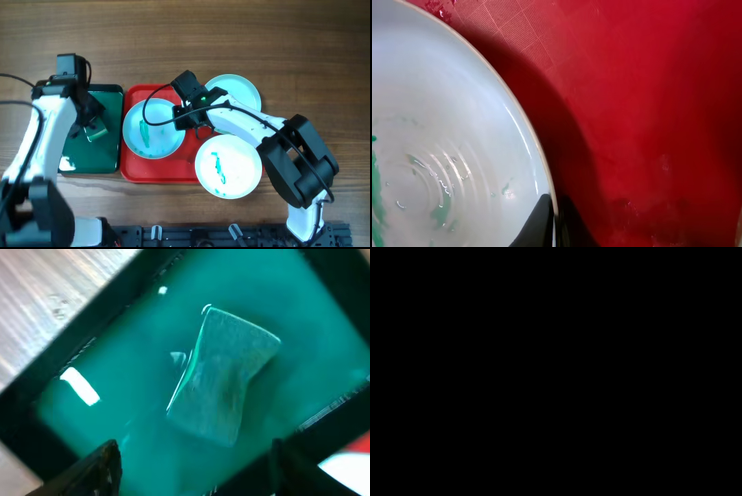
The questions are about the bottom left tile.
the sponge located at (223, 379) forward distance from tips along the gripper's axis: 0.072 meters
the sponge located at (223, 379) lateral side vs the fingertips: right
